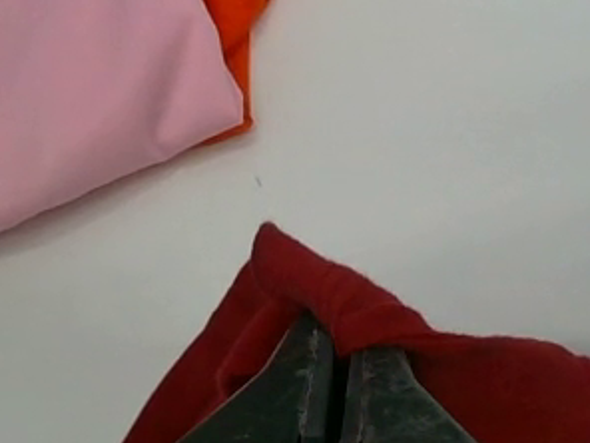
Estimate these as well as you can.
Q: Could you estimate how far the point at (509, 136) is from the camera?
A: Roughly 459 mm from the viewpoint.
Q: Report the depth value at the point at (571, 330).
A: That's 403 mm.
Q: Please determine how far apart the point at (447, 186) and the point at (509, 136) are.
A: It comes to 50 mm.
